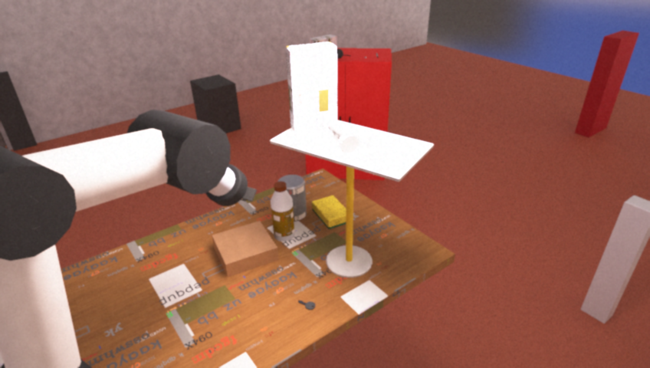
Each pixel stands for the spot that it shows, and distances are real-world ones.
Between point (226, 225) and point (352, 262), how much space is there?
1.223ft

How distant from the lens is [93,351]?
2.760ft

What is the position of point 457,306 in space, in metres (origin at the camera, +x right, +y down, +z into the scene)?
(0.604, 0.555, 1.980)

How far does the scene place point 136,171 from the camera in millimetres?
588

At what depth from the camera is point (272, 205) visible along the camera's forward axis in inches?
42.11

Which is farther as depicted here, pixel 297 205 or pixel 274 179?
pixel 274 179

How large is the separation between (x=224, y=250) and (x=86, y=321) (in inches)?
12.40

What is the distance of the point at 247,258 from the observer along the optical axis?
1.009 meters

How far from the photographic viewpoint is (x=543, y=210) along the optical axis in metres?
2.604

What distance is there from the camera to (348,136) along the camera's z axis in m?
0.815

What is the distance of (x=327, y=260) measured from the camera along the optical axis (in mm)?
1040

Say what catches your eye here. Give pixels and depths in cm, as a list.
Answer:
- box (312,86): 87.4 cm
- bottle (282,213): 107.1 cm
- sponge (329,211): 117.3 cm

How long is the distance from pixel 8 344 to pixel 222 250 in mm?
512

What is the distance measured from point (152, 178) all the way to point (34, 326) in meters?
0.230

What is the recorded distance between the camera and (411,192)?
279.7 centimetres

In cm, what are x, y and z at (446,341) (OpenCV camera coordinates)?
(50.7, 65.7, 181.8)

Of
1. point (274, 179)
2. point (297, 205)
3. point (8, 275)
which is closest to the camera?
point (8, 275)

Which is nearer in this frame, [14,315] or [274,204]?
[14,315]
